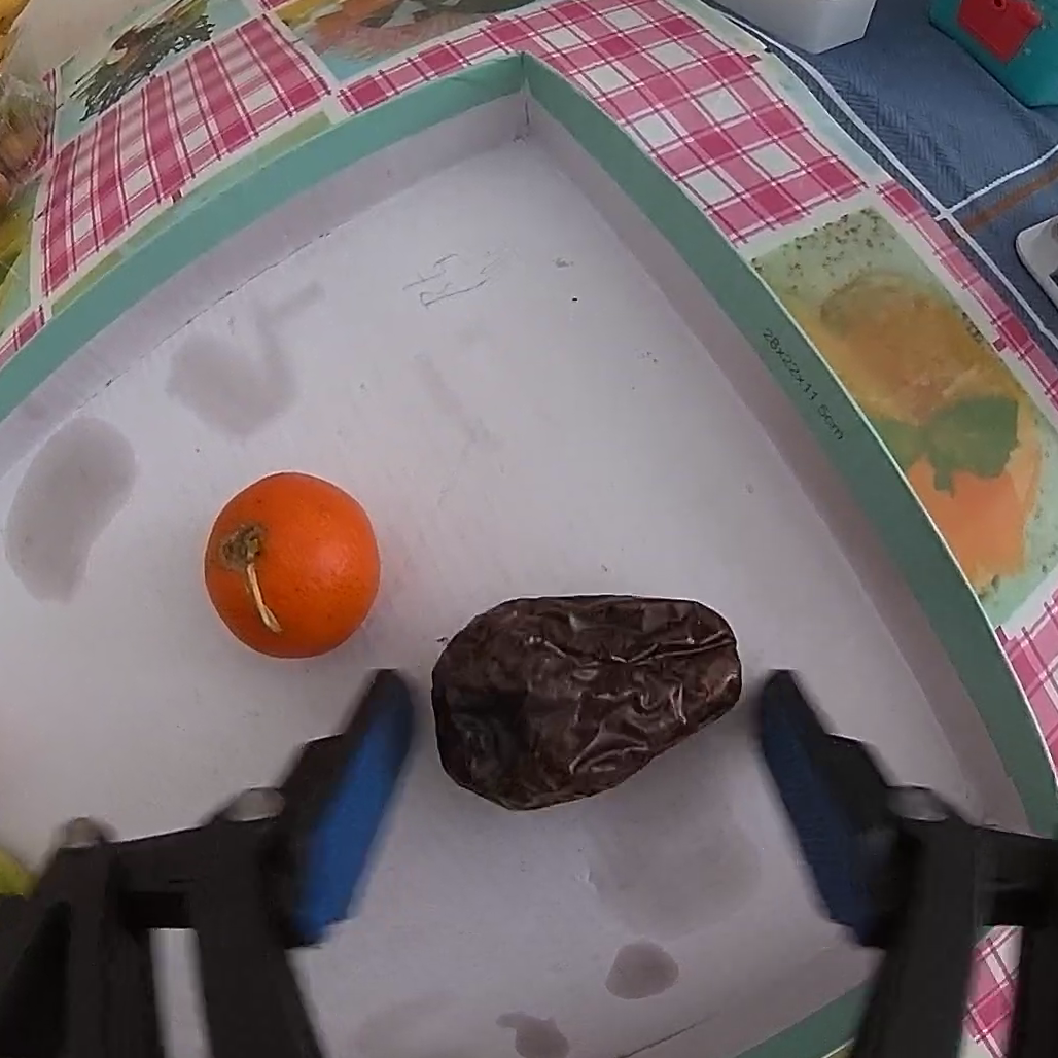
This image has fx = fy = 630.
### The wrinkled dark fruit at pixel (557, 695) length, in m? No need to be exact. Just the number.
0.05

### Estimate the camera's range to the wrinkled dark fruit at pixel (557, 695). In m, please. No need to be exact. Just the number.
0.10

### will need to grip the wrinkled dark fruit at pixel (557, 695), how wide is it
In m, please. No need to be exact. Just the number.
0.03

